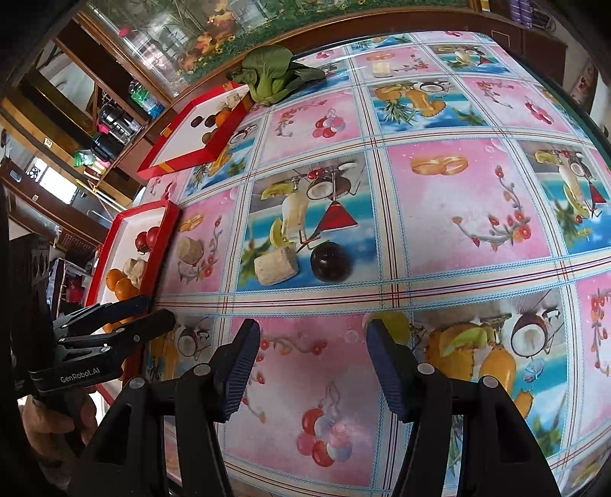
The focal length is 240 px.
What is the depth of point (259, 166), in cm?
25.8
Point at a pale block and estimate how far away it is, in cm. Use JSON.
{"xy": [275, 265], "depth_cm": 16.8}
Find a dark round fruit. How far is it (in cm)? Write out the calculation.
Position in the image: (330, 262)
Edges: (331, 241), (331, 282)
Size in the image = 282 - 241 = 41 px
True size ~ 2.7 cm
Depth = focal length * true size / size in the image = 240 * 2.7 / 41 = 15.8 cm
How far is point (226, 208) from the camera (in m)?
0.25
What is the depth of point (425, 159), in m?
0.18
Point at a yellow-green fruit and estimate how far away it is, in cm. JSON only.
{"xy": [393, 323], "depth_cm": 14.4}
